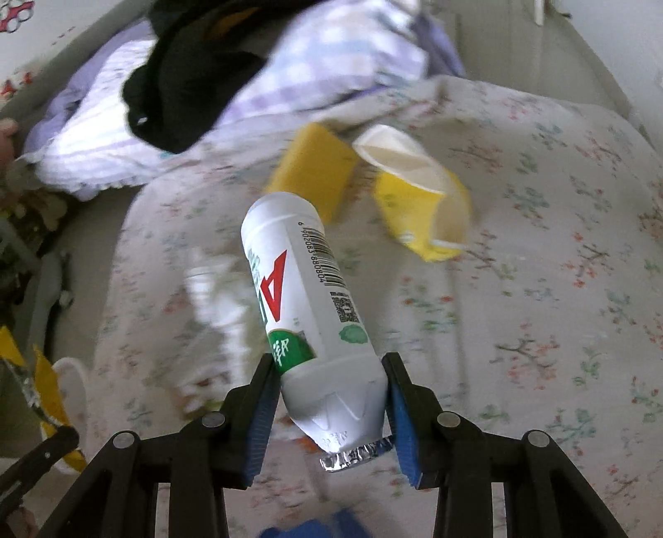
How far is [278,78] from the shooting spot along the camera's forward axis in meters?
0.257

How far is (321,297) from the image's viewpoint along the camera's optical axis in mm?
97

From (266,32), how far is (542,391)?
0.461 meters

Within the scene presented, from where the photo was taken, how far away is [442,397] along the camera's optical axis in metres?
0.194

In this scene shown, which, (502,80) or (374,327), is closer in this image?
(374,327)

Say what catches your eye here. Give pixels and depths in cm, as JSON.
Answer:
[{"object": "checked quilt", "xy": [332, 54], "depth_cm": 22.8}, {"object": "yellow packet", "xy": [410, 212], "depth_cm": 23.6}, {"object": "white bottle", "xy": [307, 298], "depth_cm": 9.6}, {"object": "black garment", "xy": [187, 91], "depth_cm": 28.7}]

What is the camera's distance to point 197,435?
2.29 inches

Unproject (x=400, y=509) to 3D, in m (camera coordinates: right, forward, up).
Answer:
(0.046, 0.165, -0.157)

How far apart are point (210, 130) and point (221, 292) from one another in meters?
0.272

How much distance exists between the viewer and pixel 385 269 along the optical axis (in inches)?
9.66

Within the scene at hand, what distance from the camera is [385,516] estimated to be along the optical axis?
164mm

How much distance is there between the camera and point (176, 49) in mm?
324

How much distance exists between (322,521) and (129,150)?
0.672 m

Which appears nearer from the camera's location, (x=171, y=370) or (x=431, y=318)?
(x=431, y=318)

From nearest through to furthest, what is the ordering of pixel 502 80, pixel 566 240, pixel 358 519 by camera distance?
pixel 358 519, pixel 566 240, pixel 502 80

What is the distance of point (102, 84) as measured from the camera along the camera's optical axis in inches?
30.02

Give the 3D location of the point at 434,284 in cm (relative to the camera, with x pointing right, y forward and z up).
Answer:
(7.8, 23.0, -0.4)

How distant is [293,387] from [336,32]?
0.966 ft
